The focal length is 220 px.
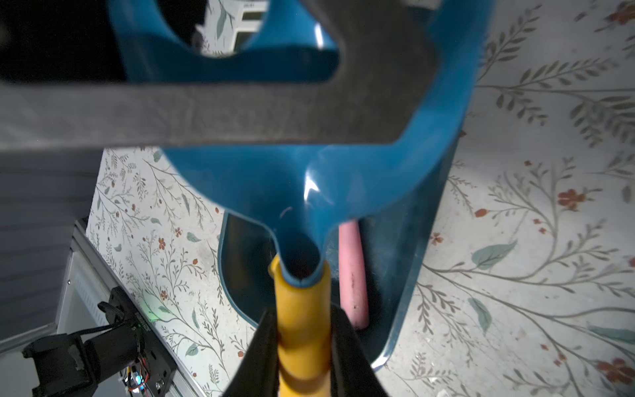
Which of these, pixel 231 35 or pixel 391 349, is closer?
pixel 391 349

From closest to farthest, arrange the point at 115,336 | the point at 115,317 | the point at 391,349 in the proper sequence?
1. the point at 391,349
2. the point at 115,336
3. the point at 115,317

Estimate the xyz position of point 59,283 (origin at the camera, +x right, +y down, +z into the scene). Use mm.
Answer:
(-588, 192, 522)

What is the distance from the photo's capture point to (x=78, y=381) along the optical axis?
0.30 metres

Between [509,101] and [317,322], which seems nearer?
[317,322]

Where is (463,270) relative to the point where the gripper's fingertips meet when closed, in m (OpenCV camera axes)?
(0.127, 0.007, 0.088)

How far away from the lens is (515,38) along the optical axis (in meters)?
0.17

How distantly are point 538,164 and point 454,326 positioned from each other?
0.439ft

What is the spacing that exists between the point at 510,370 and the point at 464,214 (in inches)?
4.51

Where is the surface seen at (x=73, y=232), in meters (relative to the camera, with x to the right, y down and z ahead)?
(-0.526, 0.078, 0.497)

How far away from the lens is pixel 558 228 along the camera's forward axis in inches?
6.27

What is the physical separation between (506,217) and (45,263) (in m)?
0.80

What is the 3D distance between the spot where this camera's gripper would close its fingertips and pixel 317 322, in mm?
21

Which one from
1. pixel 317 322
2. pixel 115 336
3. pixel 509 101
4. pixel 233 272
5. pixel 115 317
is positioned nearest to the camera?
pixel 317 322

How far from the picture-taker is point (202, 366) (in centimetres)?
32.1

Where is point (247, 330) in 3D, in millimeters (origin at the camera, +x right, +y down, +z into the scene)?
(-78, 161, 284)

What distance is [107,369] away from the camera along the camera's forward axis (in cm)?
33.4

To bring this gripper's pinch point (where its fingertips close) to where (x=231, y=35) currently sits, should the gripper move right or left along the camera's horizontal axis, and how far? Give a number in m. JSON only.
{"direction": "left", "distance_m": 0.100}

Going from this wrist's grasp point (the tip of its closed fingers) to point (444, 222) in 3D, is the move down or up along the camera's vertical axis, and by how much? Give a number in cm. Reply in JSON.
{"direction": "up", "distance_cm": 2.9}

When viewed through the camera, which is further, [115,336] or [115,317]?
[115,317]

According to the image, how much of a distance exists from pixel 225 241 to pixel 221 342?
17.2 centimetres

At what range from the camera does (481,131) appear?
0.18 metres

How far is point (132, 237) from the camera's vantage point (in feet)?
1.31

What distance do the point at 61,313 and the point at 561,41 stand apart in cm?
94.6

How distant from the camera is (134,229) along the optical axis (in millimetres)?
397

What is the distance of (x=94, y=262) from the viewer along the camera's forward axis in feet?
1.52

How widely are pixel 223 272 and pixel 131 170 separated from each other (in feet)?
1.05
